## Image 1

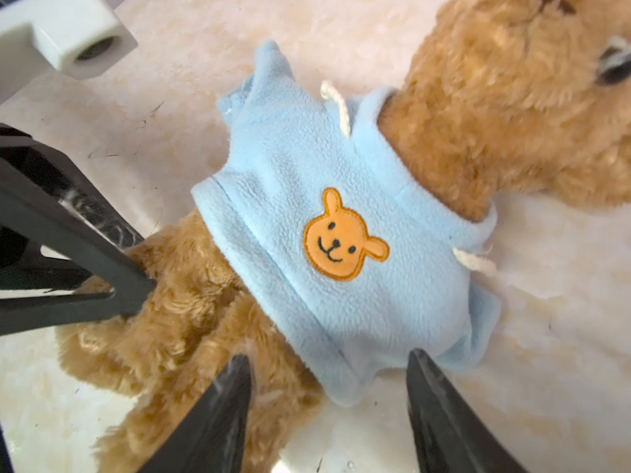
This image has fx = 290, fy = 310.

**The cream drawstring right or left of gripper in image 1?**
right

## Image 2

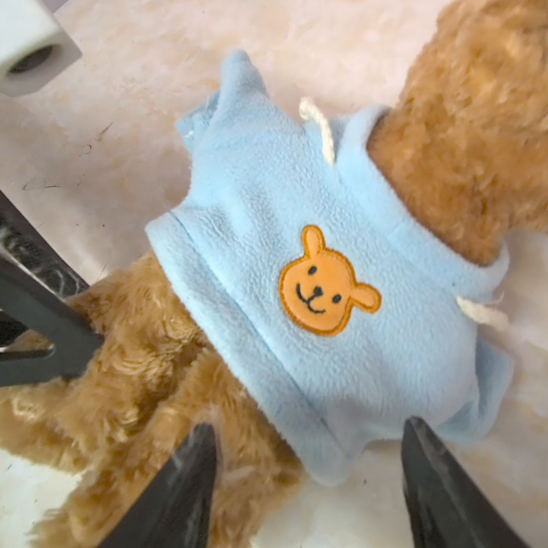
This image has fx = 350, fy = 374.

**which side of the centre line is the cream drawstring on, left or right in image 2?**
right

